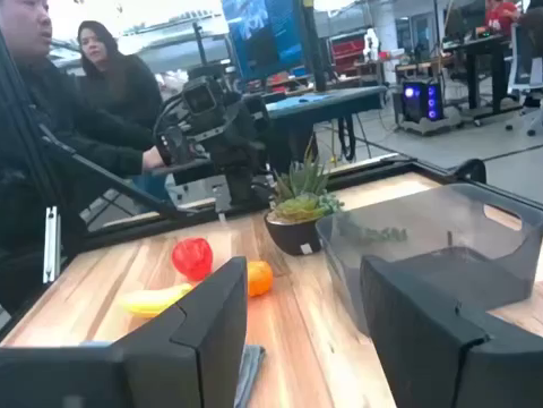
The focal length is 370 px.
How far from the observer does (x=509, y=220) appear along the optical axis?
0.382m

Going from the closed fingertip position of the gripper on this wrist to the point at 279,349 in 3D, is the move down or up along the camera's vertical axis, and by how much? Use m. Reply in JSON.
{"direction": "down", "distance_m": 0.124}

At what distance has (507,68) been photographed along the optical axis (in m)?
4.056

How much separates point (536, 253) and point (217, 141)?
0.432 meters

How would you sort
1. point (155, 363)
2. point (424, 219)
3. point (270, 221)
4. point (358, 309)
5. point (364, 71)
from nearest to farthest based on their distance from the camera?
point (155, 363) → point (358, 309) → point (424, 219) → point (270, 221) → point (364, 71)

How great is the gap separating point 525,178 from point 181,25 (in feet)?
12.104

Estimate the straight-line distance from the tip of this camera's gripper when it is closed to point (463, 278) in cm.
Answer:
27.4

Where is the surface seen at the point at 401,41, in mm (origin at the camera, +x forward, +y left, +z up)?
(4403, -1552, 1945)

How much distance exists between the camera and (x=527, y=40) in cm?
343.0

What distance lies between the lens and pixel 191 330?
6.3 cm

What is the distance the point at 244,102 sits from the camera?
22.34 inches

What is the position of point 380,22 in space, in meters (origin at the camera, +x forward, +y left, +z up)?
(4.341, -1.290, 2.145)

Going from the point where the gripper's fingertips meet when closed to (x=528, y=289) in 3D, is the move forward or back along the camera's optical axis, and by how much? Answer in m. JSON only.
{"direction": "forward", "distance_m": 0.239}

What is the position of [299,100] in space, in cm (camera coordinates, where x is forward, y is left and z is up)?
(128.3, -9.6, 36.0)

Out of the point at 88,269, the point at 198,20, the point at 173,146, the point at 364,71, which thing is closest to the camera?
the point at 173,146

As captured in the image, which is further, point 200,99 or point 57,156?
point 57,156

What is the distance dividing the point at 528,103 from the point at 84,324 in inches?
185.59

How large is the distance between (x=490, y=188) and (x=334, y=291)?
33.4cm

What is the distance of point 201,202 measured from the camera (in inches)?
34.07

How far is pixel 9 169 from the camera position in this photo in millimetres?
694

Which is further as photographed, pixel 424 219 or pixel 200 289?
pixel 424 219

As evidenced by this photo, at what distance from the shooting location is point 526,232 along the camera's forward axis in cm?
36.0

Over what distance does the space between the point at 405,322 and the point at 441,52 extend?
4.875 meters

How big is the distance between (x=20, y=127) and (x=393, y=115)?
189.76 inches

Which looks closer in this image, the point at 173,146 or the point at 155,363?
the point at 155,363

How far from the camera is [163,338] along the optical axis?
2.36 inches

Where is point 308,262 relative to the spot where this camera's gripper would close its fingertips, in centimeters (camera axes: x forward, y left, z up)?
(40.7, -4.2, -6.2)
